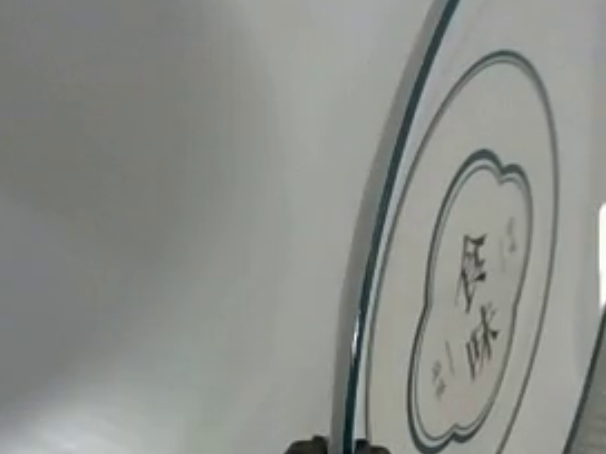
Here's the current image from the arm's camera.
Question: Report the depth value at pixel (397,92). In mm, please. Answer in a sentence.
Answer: Looking through the camera, pixel (397,92) is about 387 mm away.

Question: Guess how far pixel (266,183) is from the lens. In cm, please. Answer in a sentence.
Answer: Measured from the camera, pixel (266,183) is 33.6 cm away.

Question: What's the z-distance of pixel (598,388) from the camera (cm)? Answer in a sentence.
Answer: Looking through the camera, pixel (598,388) is about 52.4 cm away.

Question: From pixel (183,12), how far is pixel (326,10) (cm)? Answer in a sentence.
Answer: Pixel (183,12) and pixel (326,10) are 6.8 cm apart.

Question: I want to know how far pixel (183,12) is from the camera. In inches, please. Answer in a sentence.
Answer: Pixel (183,12) is at a depth of 12.2 in.

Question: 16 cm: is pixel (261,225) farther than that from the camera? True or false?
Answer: true

